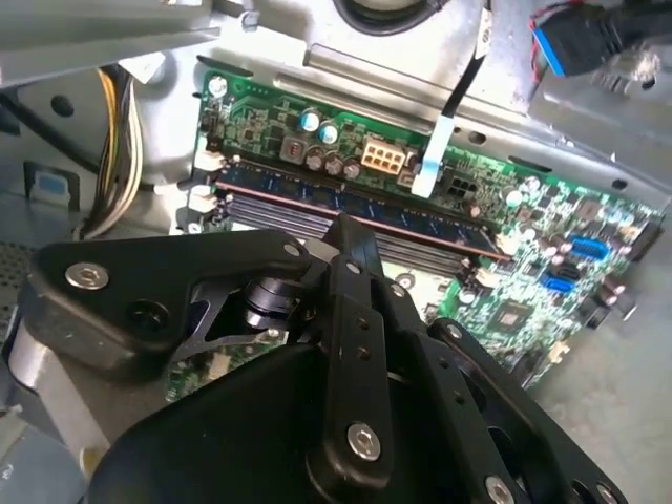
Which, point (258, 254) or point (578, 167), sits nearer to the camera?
point (258, 254)

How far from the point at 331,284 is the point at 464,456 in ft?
0.166

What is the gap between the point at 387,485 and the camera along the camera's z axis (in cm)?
6.4

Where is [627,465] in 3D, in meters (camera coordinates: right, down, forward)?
(0.150, 0.110, 0.211)

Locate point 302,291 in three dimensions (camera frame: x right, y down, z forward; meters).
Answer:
(-0.008, 0.010, 0.107)

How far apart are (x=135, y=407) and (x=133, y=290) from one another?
0.020 m

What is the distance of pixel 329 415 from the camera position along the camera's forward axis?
0.209 feet

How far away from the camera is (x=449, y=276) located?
22.8 cm

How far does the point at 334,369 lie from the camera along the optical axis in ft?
0.244

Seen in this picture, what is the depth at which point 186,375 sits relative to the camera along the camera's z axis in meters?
0.267

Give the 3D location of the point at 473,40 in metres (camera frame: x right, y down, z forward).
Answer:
(0.063, -0.096, 0.187)

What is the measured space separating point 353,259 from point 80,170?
166 millimetres

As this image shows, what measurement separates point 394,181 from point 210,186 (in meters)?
0.088

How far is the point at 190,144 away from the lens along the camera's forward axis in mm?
204

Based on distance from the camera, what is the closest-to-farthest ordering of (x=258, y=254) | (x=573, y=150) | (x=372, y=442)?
(x=372, y=442) < (x=258, y=254) < (x=573, y=150)

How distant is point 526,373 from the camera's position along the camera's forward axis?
265mm

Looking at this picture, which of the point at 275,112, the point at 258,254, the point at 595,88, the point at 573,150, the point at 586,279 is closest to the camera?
the point at 258,254

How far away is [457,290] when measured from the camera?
24.0 centimetres

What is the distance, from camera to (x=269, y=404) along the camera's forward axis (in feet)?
0.231

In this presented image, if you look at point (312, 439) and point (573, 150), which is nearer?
point (312, 439)

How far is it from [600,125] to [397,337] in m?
0.115

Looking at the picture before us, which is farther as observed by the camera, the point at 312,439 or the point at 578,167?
the point at 578,167

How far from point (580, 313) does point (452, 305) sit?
7.7 cm
